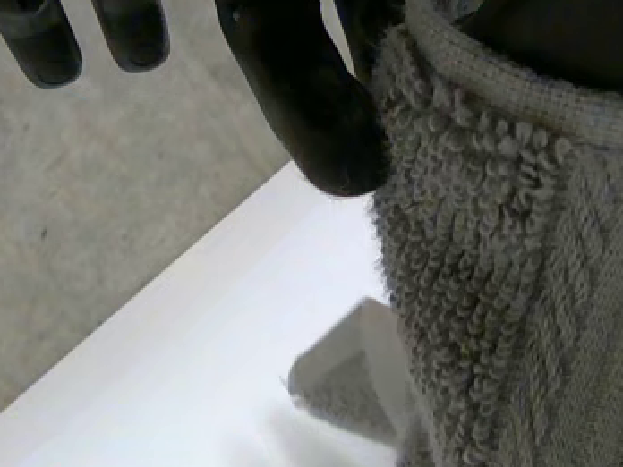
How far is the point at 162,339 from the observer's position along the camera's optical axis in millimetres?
551

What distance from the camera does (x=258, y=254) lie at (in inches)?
22.61

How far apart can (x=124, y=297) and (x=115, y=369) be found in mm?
149

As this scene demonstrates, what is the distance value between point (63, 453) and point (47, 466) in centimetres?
1.4

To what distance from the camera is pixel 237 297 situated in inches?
20.72

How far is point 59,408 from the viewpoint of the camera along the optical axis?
0.563 meters

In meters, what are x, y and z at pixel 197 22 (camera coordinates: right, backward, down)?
(-0.109, -0.695, -0.204)

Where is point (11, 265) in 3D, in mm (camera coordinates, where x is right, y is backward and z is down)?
(-273, -653, 30)

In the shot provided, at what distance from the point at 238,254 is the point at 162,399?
0.178 m

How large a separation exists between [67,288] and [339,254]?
32.1 centimetres

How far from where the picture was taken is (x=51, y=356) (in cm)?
67.6

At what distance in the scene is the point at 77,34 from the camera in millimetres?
653

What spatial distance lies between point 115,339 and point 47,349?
0.305ft

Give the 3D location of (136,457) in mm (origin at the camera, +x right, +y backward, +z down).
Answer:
(-102, -412, 132)

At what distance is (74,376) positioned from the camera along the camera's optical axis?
1.986ft

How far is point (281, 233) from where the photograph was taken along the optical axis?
586 millimetres

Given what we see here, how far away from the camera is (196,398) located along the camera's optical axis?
1.408 ft
